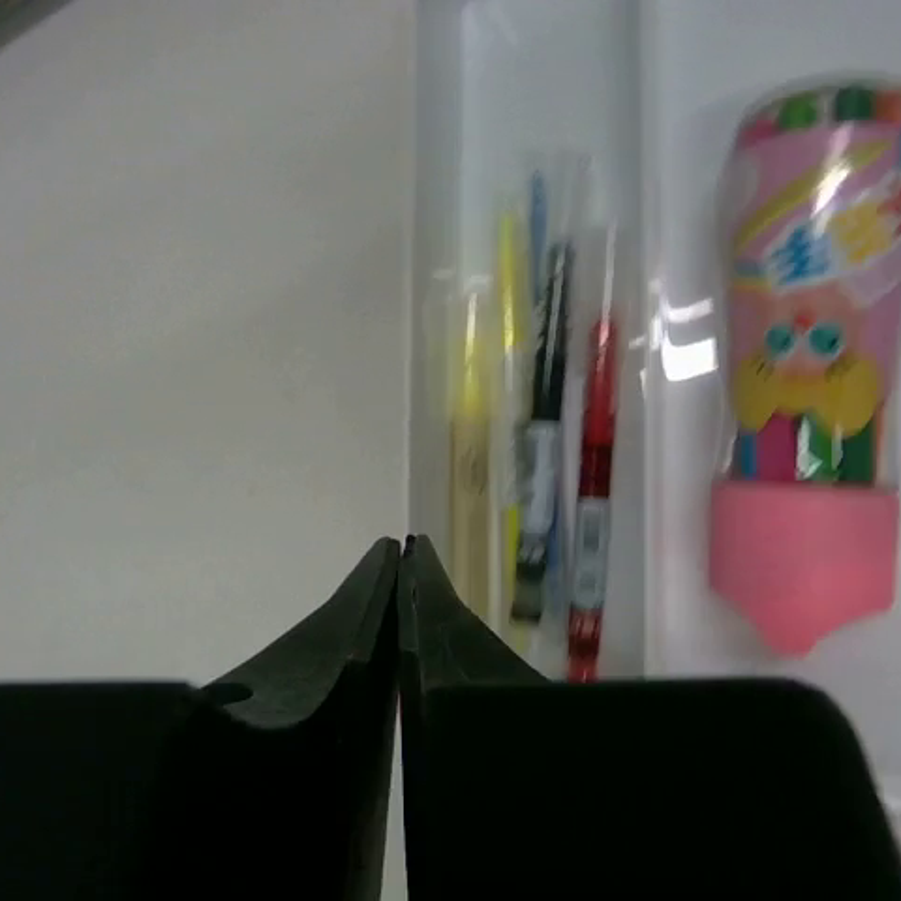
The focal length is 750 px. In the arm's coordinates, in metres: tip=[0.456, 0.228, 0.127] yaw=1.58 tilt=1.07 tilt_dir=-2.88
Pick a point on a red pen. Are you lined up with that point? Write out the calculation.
Red pen: pixel (590, 554)
Going straight down, the gripper lands at: (529, 554)
Gap right in the picture ≈ 0.018 m
Gap up in the picture ≈ 0.000 m
Picture right, in the arm's axes = (cos(yaw), sin(yaw)) = (cos(1.58), sin(1.58)) = (-0.009, 1.000)
Picture up, in the arm's axes = (-sin(yaw), cos(yaw)) = (-1.000, -0.009)
Move = gap right · picture right + gap up · picture up = 0.018 · (-0.009, 1.000) + 0.000 · (-1.000, -0.009) = (0.000, 0.018) m
New position = tip + move = (0.456, 0.228) + (0.000, 0.018) = (0.456, 0.246) m
Distance to move = √(0.000² + 0.018²) = 0.018 m
Lined up (within 0.02 m)? 0.018 < 0.02, so yes
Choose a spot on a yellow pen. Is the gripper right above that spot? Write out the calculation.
Yellow pen: pixel (470, 365)
Going straight down, the gripper lands at: (529, 554)
Gap right in the picture ≈ -0.019 m
Gap up in the picture ≈ 0.062 m
Picture right, in the arm's axes = (cos(yaw), sin(yaw)) = (cos(1.58), sin(1.58)) = (-0.009, 1.000)
Picture up, in the arm's axes = (-sin(yaw), cos(yaw)) = (-1.000, -0.009)
Move = gap right · picture right + gap up · picture up = -0.019 · (-0.009, 1.000) + 0.062 · (-1.000, -0.009) = (-0.062, -0.020) m
New position = tip + move = (0.456, 0.228) + (-0.062, -0.020) = (0.394, 0.208) m
Distance to move = √((-0.062)² + (-0.020)²) = 0.065 m
Lined up (within 0.02 m)? 0.065 ≥ 0.02, so no
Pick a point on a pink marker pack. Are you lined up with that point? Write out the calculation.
Pink marker pack: pixel (828, 179)
Going straight down, the gripper lands at: (529, 554)
Gap right in the picture ≈ 0.086 m
Gap up in the picture ≈ 0.082 m
Picture right, in the arm's axes = (cos(yaw), sin(yaw)) = (cos(1.58), sin(1.58)) = (-0.009, 1.000)
Picture up, in the arm's axes = (-sin(yaw), cos(yaw)) = (-1.000, -0.009)
Move = gap right · picture right + gap up · picture up = 0.086 · (-0.009, 1.000) + 0.082 · (-1.000, -0.009) = (-0.083, 0.085) m
New position = tip + move = (0.456, 0.228) + (-0.083, 0.085) = (0.373, 0.313) m
Distance to move = √((-0.083)² + 0.085²) = 0.119 m
Lined up (within 0.02 m)? 0.119 ≥ 0.02, so no
